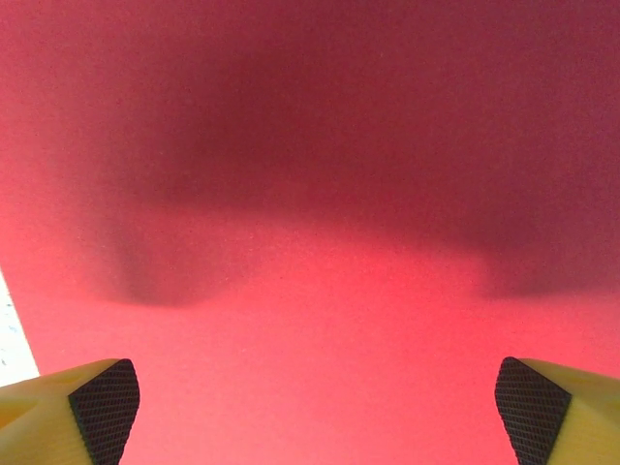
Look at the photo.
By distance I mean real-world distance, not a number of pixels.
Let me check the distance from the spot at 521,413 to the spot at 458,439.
6.4 cm
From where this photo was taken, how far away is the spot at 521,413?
8.3 cm
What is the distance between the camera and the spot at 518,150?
9.4 cm
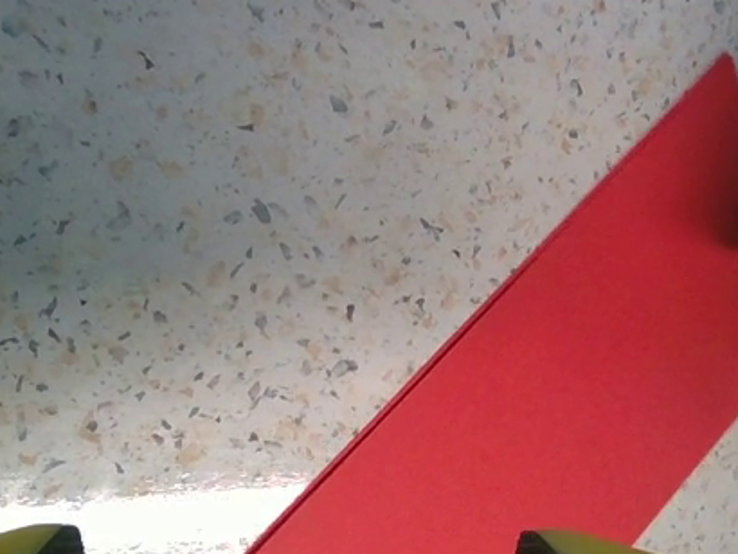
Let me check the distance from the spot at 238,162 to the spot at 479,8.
6.4 cm
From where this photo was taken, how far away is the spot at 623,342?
19.5 cm
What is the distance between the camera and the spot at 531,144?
16.7 cm
